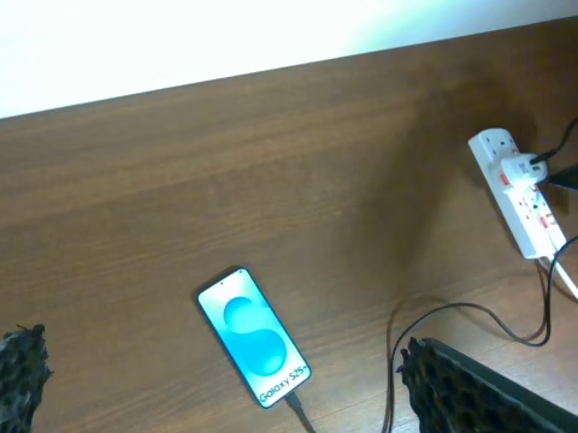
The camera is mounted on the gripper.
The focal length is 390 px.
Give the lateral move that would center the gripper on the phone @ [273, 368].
For the phone @ [273, 368]: 4.9 cm right.

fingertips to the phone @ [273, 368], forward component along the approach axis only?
27.2 cm forward.

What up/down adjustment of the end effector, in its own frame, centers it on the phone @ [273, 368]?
It's 30.0 cm down in the gripper's frame.

